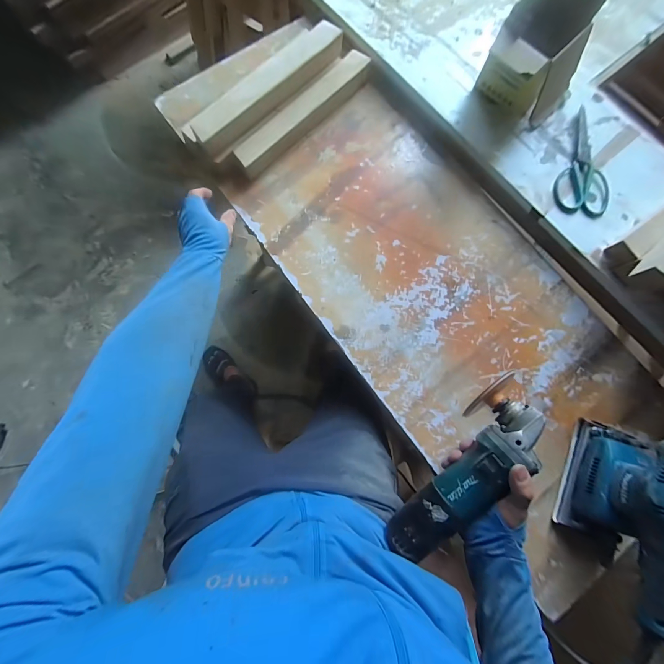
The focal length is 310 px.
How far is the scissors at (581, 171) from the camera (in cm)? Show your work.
Edge pixels: (585, 108), (555, 203)
True span across the view ~ 19.7 cm
Span in the image = sqrt((585 - 555)**2 + (203 - 108)**2) = 100 px
Depth = focal length * true span / span in the image = 310 * 19.7 / 100 = 61.1 cm
